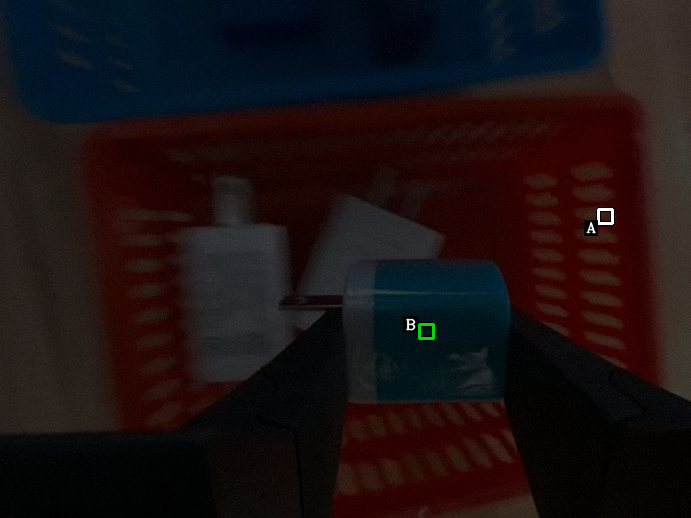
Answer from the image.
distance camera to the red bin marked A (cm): 14.8
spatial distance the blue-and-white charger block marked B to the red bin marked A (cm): 8.5
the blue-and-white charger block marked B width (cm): 3.3
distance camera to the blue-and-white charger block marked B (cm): 9.6
